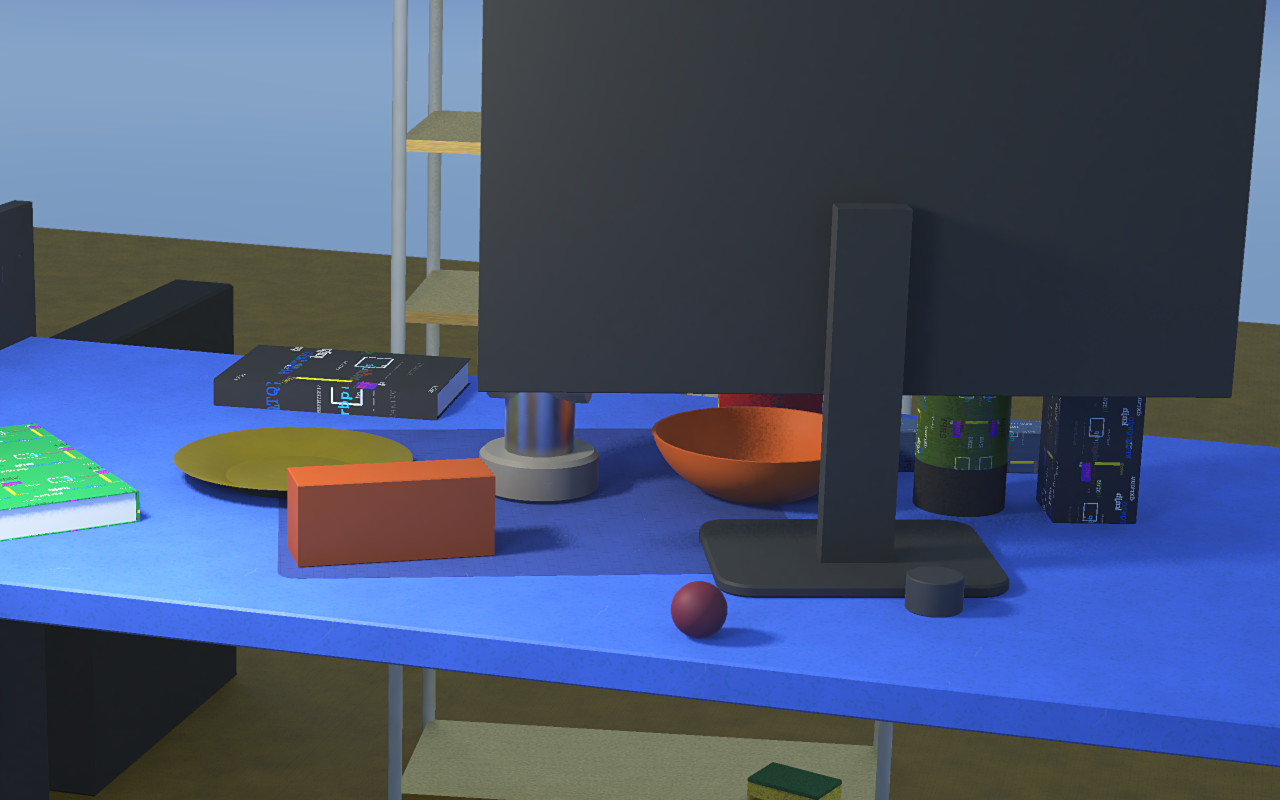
the depth at the spot at pixel <1137, 453>?
[A] 427 cm
[B] 103 cm
[C] 210 cm

[C]

the depth at the bowl at <746, 443>?
[A] 223 cm
[B] 81 cm
[C] 134 cm
[D] 371 cm

[A]

the depth at the cylinder at <934, 591>?
[A] 186 cm
[B] 103 cm
[C] 338 cm

[A]

the depth at the ball at <699, 609>?
[A] 122 cm
[B] 179 cm
[C] 261 cm

[B]

the depth at the monitor at <864, 226>?
[A] 55 cm
[B] 83 cm
[C] 189 cm
[D] 125 cm

[C]

the depth at the spot at pixel <433, 457>?
[A] 224 cm
[B] 117 cm

[A]

At what distance from the camera does the spot at pixel <1121, 794> appear?
[A] 347 cm
[B] 214 cm
[C] 563 cm

[A]

From this vantage point, how far off is the spot at pixel <292, 549>?
[A] 196 cm
[B] 111 cm

[A]

